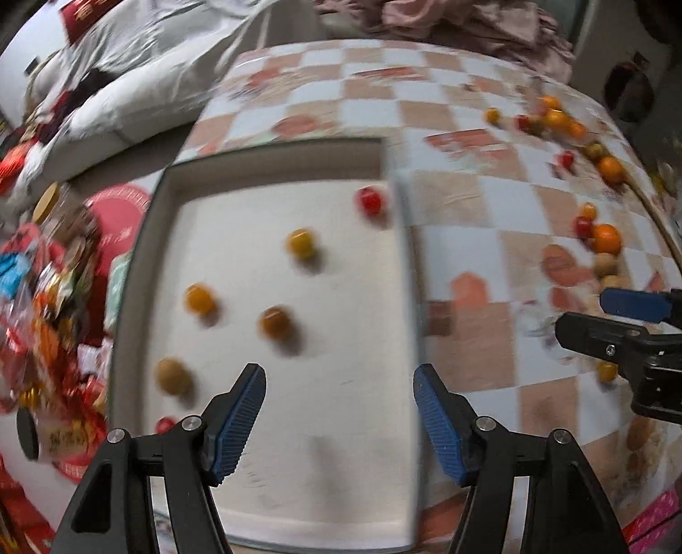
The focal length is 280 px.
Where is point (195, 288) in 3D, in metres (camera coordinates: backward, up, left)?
(-0.176, -0.007, 0.101)

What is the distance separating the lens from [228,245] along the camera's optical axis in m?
0.211

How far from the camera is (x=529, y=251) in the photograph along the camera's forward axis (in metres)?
0.198

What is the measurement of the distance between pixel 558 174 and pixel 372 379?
306 mm

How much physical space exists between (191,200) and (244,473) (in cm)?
24.1

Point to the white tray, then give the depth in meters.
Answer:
(291, 520), 0.128 meters

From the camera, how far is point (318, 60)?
1.139 feet

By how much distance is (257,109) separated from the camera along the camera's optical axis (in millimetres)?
295

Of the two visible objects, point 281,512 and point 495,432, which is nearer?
point 495,432

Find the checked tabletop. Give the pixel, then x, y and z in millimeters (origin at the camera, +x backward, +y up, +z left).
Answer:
(472, 199), at (-220, 70, -116)

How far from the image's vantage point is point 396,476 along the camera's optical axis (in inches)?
5.50

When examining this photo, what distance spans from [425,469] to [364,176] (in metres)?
0.232

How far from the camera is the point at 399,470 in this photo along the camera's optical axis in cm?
14.1

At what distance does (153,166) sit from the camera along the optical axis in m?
1.080

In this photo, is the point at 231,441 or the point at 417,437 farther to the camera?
the point at 417,437

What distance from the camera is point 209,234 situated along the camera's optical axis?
217mm

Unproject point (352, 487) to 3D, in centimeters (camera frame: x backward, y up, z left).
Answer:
(-13.8, -13.1, -0.8)

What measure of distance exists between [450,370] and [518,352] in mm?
57

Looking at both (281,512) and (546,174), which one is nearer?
(281,512)
